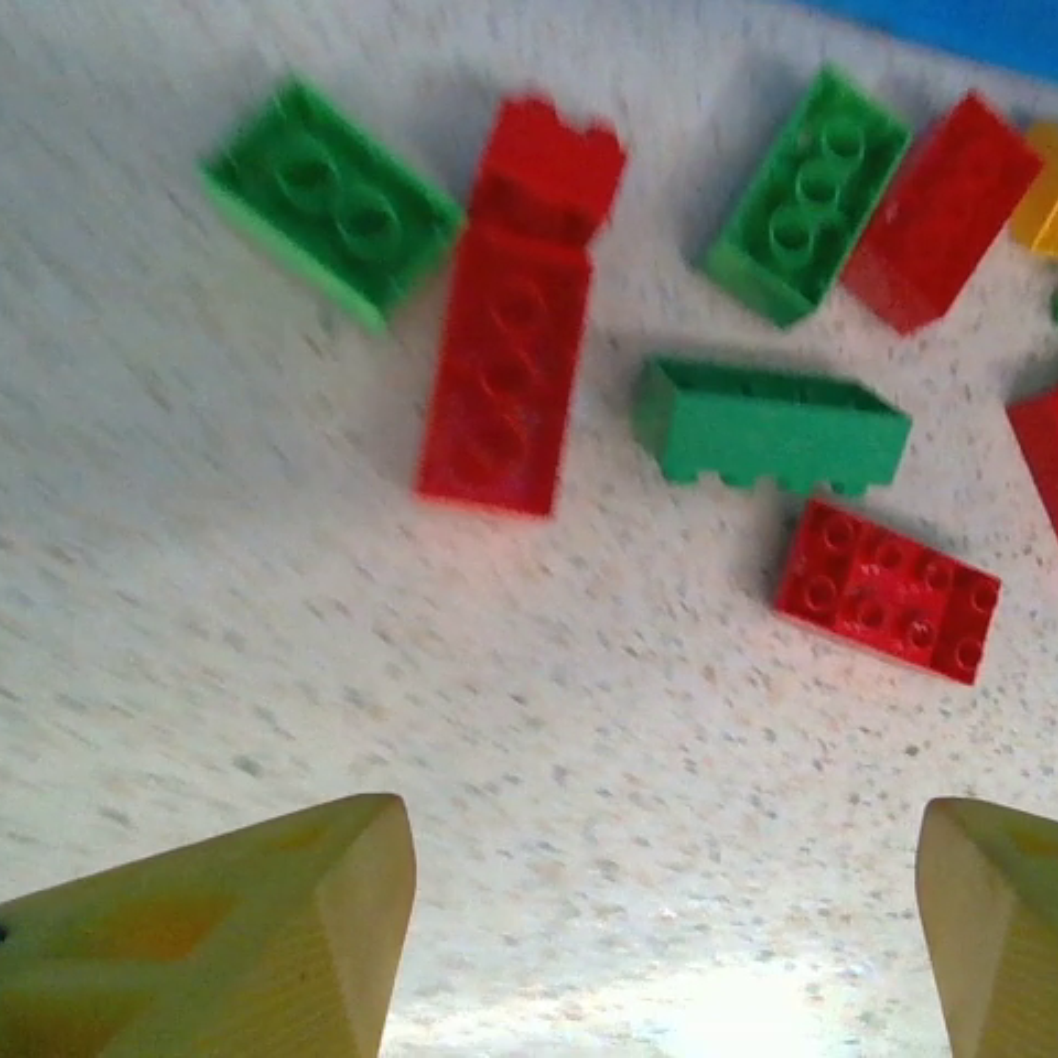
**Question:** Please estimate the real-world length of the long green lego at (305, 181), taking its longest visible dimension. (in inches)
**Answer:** 2 in

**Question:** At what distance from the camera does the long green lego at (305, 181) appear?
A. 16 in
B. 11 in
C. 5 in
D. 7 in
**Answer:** D. 7 in

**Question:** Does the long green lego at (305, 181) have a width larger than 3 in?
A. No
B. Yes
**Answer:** A. No

